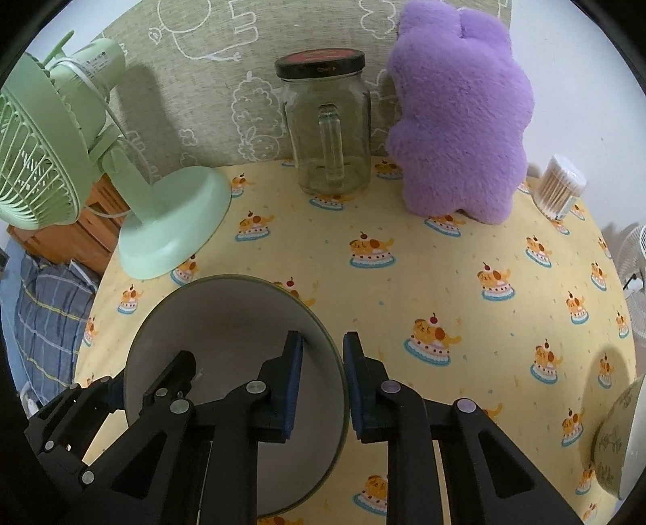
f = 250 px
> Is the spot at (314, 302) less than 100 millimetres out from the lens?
no
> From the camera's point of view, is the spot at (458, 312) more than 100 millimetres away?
yes
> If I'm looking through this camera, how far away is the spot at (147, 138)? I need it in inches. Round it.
Its depth is about 10 inches.
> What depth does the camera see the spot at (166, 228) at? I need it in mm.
Its depth is about 228 millimetres.
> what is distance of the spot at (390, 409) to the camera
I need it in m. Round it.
I'd estimate 0.07 metres.
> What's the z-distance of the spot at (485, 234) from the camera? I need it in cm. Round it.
That's 20 centimetres.
